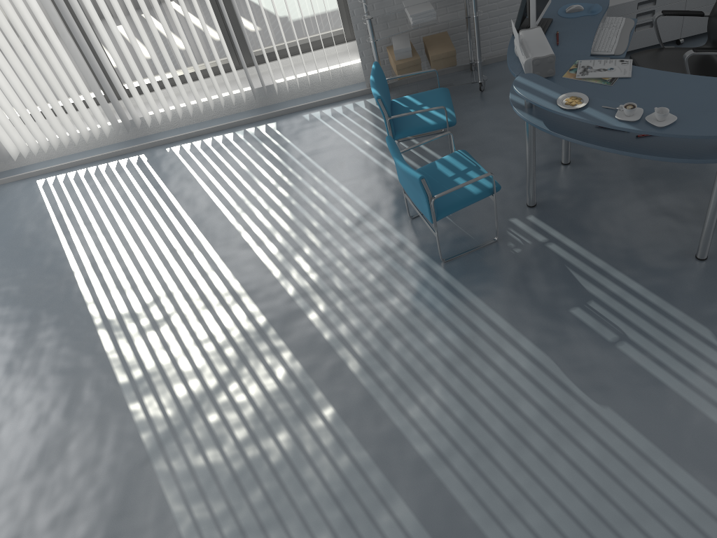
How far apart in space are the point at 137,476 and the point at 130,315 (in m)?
1.23

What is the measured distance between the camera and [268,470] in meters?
3.17

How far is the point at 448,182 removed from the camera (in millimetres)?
3820

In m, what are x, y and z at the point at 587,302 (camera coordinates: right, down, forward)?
(1.28, 0.19, 3.47)

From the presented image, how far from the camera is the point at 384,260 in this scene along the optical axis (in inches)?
159

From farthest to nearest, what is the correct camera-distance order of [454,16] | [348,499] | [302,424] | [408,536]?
1. [454,16]
2. [302,424]
3. [348,499]
4. [408,536]

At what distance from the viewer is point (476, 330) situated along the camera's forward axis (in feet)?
11.5

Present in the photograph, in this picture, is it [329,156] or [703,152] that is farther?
[329,156]

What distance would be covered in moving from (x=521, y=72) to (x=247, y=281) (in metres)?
2.21

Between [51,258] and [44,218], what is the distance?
60 cm

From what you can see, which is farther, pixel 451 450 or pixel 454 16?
pixel 454 16

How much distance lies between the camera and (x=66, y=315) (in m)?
4.33

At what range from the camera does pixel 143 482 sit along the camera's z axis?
3.28 meters

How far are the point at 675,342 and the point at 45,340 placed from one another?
153 inches

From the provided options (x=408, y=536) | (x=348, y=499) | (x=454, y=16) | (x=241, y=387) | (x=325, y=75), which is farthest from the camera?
(x=325, y=75)

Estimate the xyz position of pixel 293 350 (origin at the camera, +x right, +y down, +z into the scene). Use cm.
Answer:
(-38, 48, 368)

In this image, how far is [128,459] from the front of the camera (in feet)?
11.2

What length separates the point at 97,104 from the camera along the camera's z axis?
5918mm

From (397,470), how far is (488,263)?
1.43 metres

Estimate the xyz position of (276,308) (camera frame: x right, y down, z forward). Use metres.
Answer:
(-0.52, 0.25, 3.95)

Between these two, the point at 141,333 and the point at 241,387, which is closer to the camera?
the point at 241,387

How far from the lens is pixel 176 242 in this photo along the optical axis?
15.2 feet

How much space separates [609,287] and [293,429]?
1.93 m
